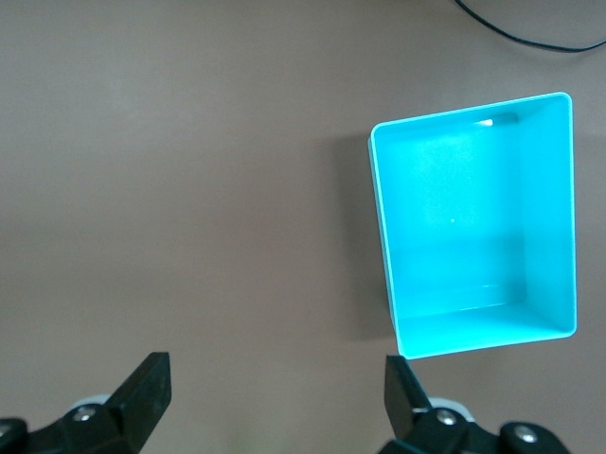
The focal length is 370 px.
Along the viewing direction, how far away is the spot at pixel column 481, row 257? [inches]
About 22.7in.
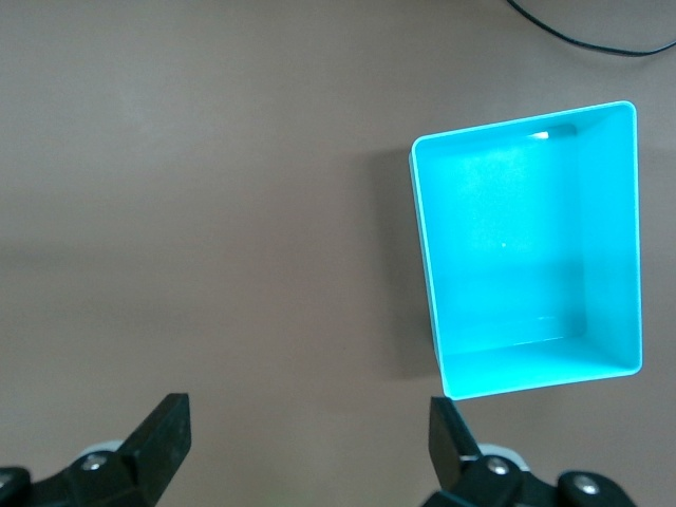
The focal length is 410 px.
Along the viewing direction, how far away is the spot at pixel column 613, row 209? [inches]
About 19.2in.
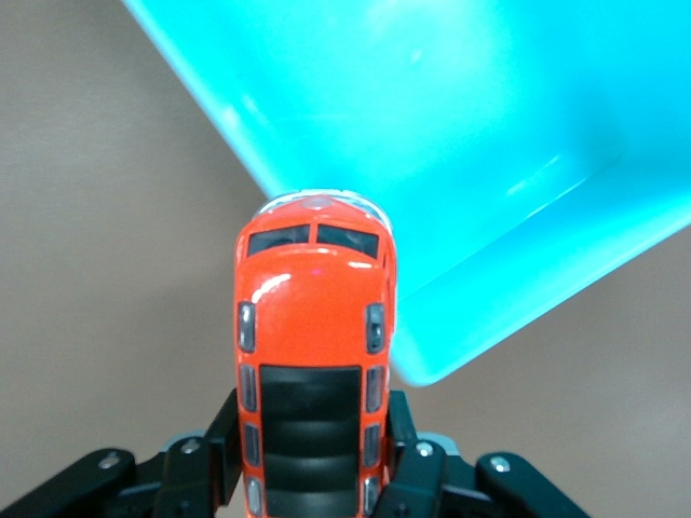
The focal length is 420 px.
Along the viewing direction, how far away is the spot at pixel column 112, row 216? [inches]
About 12.0in.
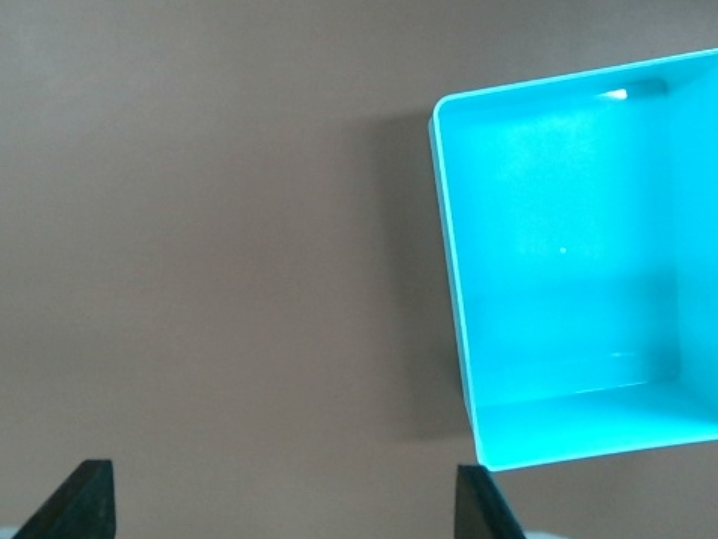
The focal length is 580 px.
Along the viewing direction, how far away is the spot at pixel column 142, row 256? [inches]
About 22.2in.
